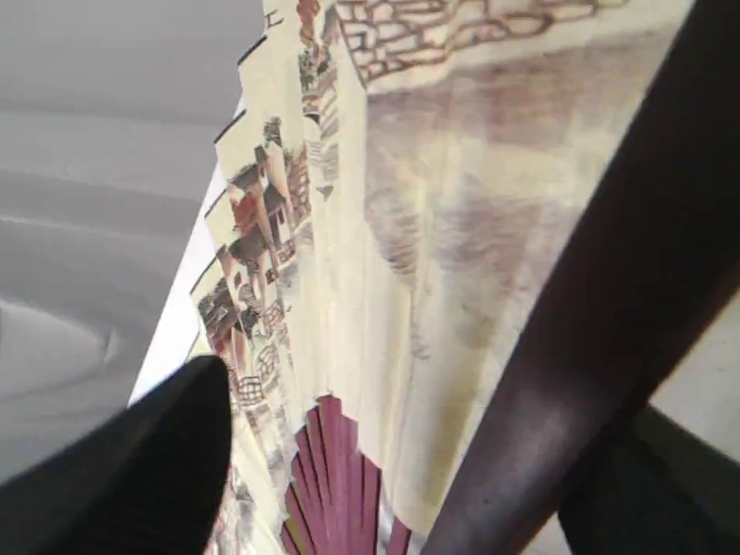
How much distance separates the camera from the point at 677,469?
79mm

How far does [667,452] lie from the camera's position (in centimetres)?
8.4

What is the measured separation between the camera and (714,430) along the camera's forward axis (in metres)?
0.171

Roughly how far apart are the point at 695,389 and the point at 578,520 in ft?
0.283

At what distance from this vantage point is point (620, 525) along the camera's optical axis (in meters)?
0.090

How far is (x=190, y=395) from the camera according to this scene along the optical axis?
0.327 ft

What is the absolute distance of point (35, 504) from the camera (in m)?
0.072

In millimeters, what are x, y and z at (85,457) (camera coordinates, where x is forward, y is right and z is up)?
(84, -33, -21)

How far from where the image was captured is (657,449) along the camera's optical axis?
0.278ft

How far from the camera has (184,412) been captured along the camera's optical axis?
9.6 cm

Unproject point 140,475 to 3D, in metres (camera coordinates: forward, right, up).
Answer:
(0.082, -0.026, -0.022)

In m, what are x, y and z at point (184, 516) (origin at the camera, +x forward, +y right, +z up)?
(0.099, -0.025, -0.033)

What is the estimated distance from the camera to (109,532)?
73 millimetres
